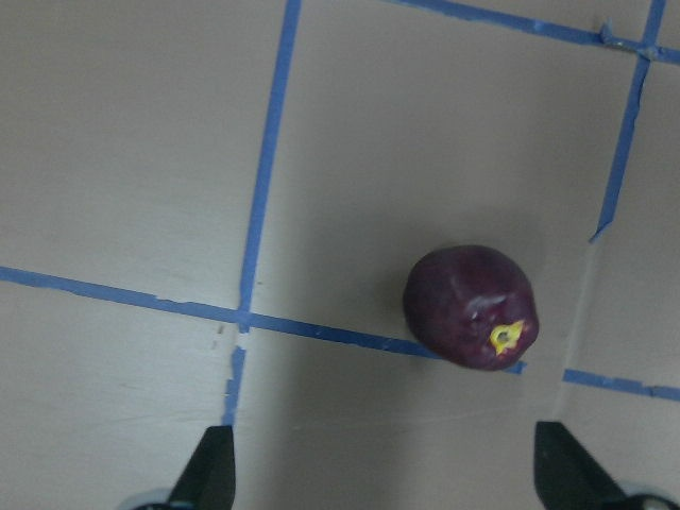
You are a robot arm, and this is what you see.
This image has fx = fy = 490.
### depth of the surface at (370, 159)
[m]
Roughly 0.344 m.

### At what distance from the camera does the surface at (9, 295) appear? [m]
Roughly 0.349 m.

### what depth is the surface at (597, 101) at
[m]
Roughly 0.342 m.

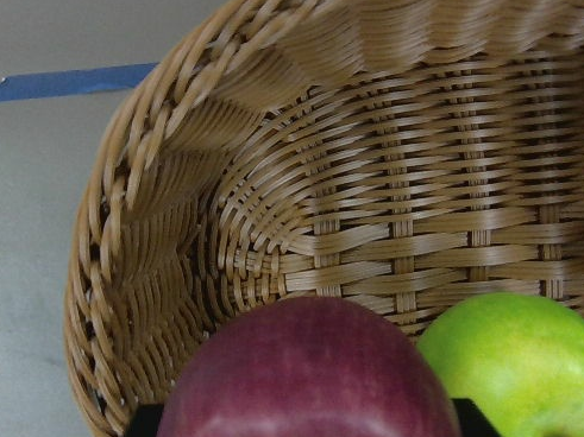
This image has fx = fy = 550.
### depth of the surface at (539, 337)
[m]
Roughly 0.200 m.

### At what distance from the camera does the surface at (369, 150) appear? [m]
Roughly 0.238 m.

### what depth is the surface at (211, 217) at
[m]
Roughly 0.238 m.

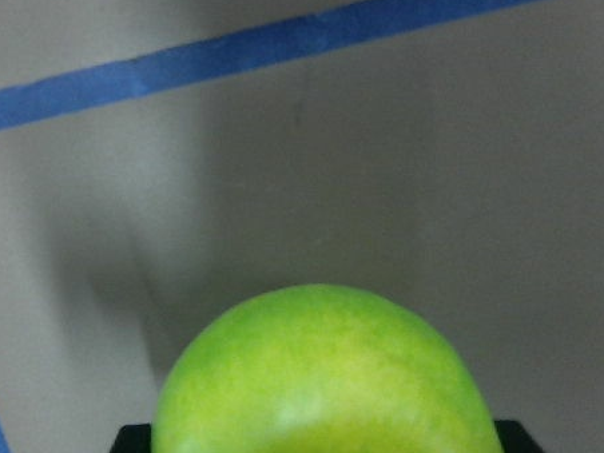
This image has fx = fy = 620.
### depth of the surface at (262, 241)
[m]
Roughly 0.170 m.

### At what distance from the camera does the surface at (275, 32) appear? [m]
Roughly 0.156 m.

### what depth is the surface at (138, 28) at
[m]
Roughly 0.153 m.

